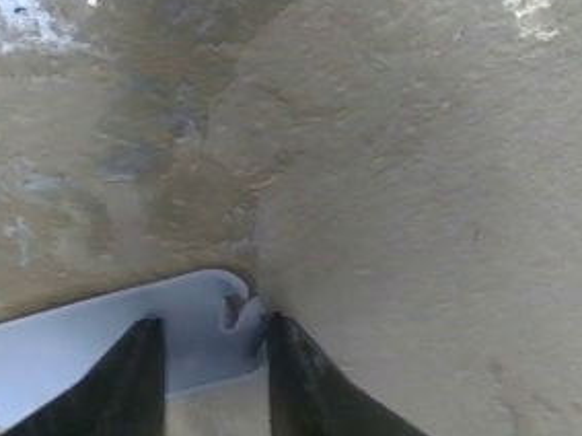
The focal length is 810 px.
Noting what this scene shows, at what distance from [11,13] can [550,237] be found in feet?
0.31

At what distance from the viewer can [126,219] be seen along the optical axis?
0.14 m

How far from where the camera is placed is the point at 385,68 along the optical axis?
12.5cm

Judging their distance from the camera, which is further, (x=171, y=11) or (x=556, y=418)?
(x=556, y=418)

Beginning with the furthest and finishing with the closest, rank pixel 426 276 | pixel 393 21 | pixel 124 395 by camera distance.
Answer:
1. pixel 426 276
2. pixel 393 21
3. pixel 124 395

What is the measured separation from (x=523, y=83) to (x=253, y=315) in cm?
6.1

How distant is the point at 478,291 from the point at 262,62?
58 millimetres

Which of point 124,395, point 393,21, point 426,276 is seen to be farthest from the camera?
point 426,276

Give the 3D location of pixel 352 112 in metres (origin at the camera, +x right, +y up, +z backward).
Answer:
(0.009, 0.017, -0.129)

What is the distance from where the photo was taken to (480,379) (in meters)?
0.16

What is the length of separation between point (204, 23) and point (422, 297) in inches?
2.48

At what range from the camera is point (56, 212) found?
5.34 inches

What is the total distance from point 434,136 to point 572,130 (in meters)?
0.02

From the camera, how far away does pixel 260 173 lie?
0.13 metres

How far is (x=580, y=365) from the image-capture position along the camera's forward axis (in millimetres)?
158

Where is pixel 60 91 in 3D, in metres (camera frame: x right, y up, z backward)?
(-0.036, 0.020, -0.124)

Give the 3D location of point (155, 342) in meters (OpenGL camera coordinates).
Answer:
(-0.022, -0.020, -0.128)

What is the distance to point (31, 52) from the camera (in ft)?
0.40

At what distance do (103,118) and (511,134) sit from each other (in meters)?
0.07

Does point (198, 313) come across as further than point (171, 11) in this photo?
Yes

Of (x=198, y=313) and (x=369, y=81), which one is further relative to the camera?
(x=198, y=313)

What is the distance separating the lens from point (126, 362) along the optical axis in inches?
4.44

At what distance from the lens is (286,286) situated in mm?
146
